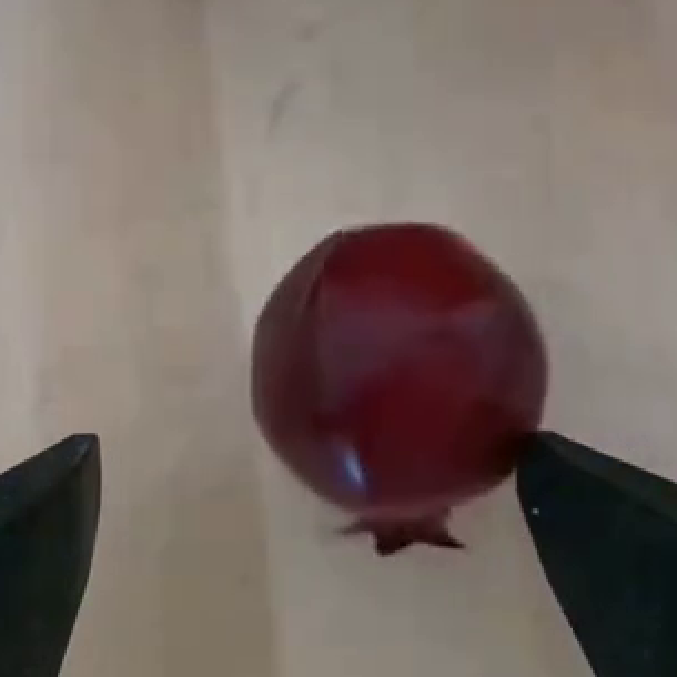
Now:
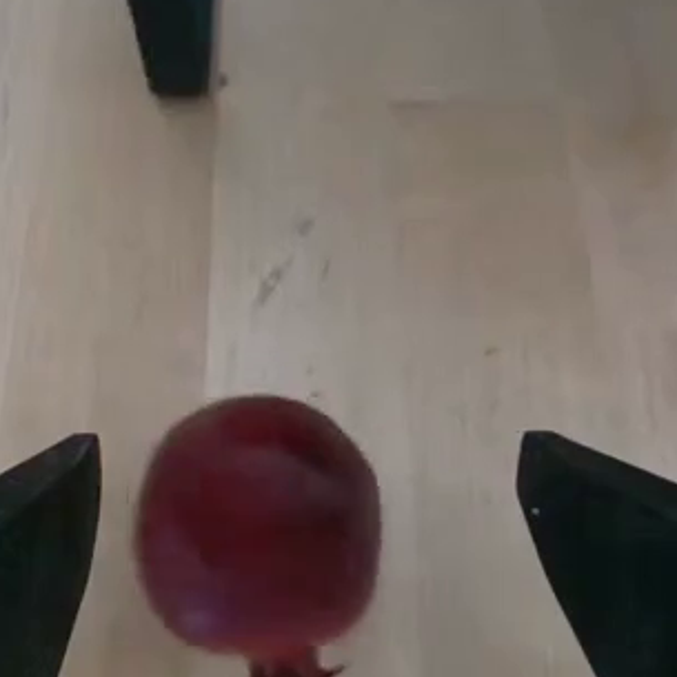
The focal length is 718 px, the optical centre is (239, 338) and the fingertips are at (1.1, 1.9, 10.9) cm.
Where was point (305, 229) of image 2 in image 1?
[309, 39]
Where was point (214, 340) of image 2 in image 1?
[230, 177]
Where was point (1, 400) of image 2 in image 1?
[30, 281]
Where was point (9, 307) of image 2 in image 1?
[22, 189]
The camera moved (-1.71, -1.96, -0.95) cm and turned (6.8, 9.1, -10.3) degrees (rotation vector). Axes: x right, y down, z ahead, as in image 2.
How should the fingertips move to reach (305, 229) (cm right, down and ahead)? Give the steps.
Same point in image 1: (309, 39)
Lens distortion: small
Corrected for the turn = (309, 39) rotated by (-6.8, -9.1, 10.3) degrees = (237, 143)
Parallax in y = 143 - 229 = -86 px
Pixels from centre = 143 - 338 = -195 px
Depth = (focal length * move down - pixels from centre * move ahead) / parallax = (718 * (-1.96) - (-195) * (-0.95)) / (-86) = (-1407.28 - 185.25) / (-86) = -1592.53 / (-86) = 18.5 cm
Right of the camera = (x - centre x) * depth / focal length = (305 - 239) * 18.5 / 718 = 1.7 cm
Down from the camera = (y - centre y) * depth / focal length = (229 - 338) * 18.5 / 718 = -2.8 cm
Offset = (right, down, depth) - fingertips = (1.7, -2.8, 18.5) - (1.1, 1.9, 10.9) = (0.6, -4.7, 7.6) cm
If I closed now, would that point be between the fingertips? no
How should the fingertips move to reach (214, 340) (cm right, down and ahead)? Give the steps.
Same point in image 1: (230, 177)
Lens distortion: small
Corrected for the turn = (230, 177) rotated by (-6.8, -9.1, 10.3) degrees = (138, 254)
Parallax in y = 254 - 340 = -86 px
Pixels from centre = 254 - 338 = -84 px
Depth = (focal length * move down - pixels from centre * move ahead) / parallax = (718 * (-1.96) - (-84) * (-0.95)) / (-86) = (-1407.28 - 79.8) / (-86) = -1487.08 / (-86) = 17.3 cm
Right of the camera = (x - centre x) * depth / focal length = (214 - 239) * 17.3 / 718 = -0.6 cm
Down from the camera = (y - centre y) * depth / focal length = (340 - 338) * 17.3 / 718 = 0.0 cm
Offset = (right, down, depth) - fingertips = (-0.6, 0.0, 17.3) - (1.1, 1.9, 10.9) = (-1.7, -1.9, 6.4) cm
If I closed now, would that point be between the fingertips? no
